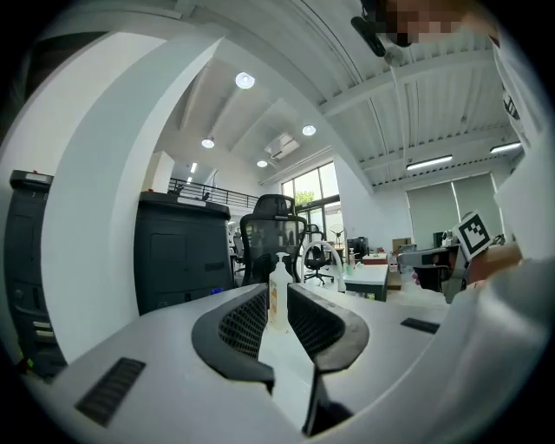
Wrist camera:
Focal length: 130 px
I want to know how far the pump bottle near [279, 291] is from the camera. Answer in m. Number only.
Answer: 0.47
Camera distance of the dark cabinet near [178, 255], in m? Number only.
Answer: 0.50
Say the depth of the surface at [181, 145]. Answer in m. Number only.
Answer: 4.49
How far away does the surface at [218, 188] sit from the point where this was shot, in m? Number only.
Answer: 5.92
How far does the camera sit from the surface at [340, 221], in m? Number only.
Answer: 5.20
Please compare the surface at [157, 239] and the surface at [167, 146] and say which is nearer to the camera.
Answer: surface at [157, 239]
